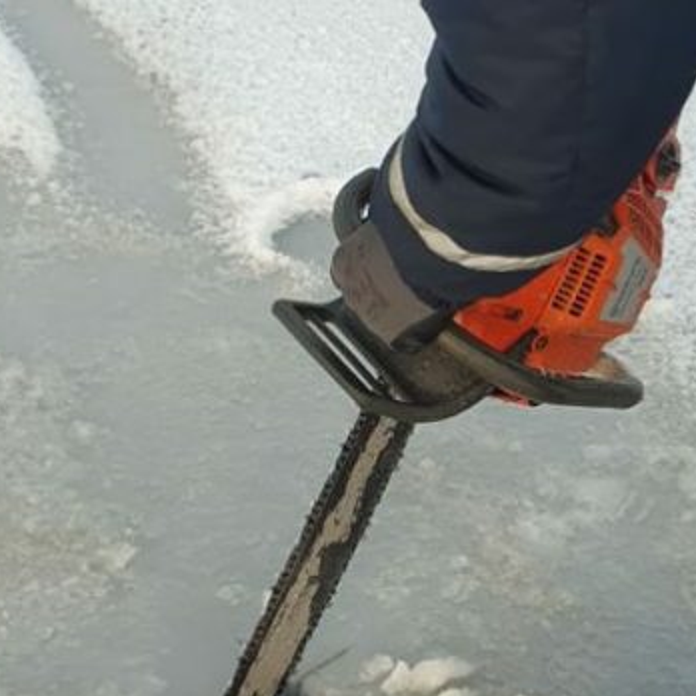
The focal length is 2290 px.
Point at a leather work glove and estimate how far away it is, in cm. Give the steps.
Position in the image: (383, 293)
Edge pixels: (343, 239), (423, 345)
Apparent size = sqrt((423 - 343)^2 + (345 - 239)^2) = 133 px
Real size ≈ 12.0 cm
Distance from the camera = focal length * real size / apparent size = 2290 * 12.0 / 133 = 206.6 cm
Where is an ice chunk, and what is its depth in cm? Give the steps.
Position in the image: (425, 677)
Edge pixels: (381, 687), (473, 667)
Apparent size = sqrt((473 - 381)^2 + (687 - 667)^2) = 94 px
Real size ≈ 10.8 cm
Distance from the camera = focal length * real size / apparent size = 2290 * 10.8 / 94 = 263.1 cm
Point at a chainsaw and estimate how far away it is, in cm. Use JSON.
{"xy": [447, 387], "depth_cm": 215.2}
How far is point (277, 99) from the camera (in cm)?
356.1
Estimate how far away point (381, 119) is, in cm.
355.7
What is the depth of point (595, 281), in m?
2.14
